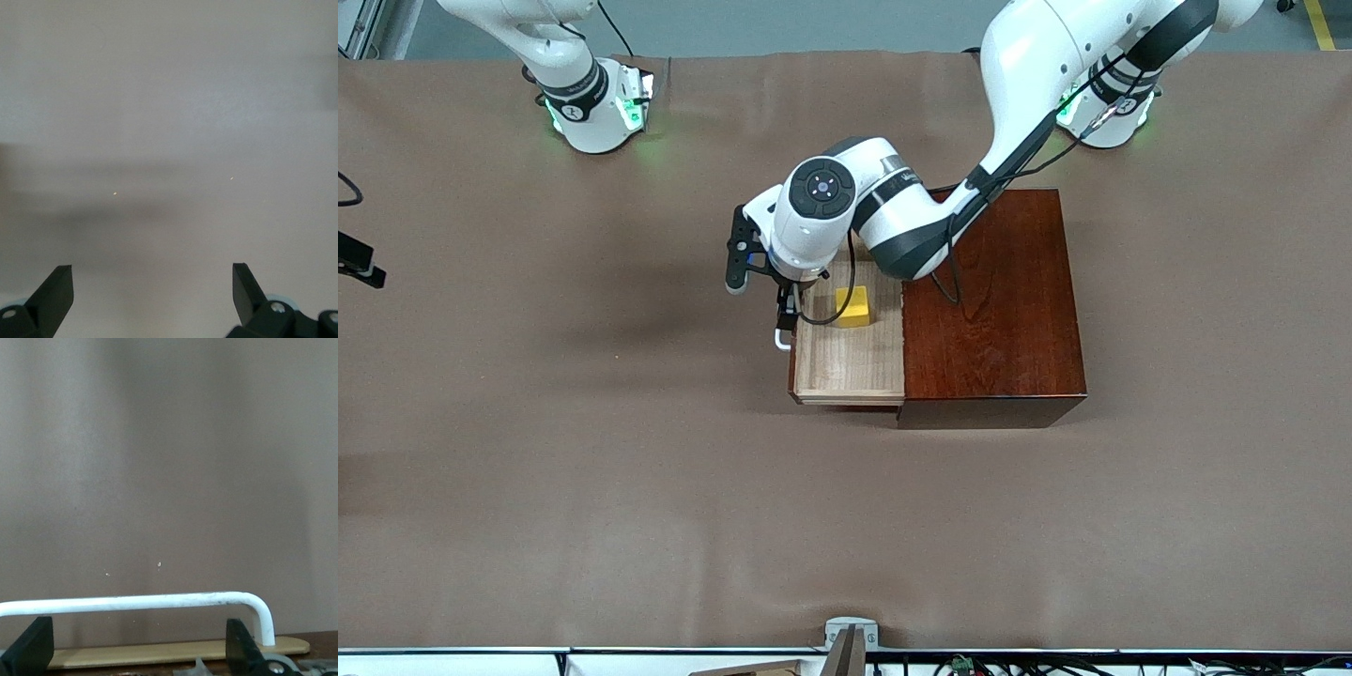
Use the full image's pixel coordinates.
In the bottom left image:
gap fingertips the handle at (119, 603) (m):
0.02
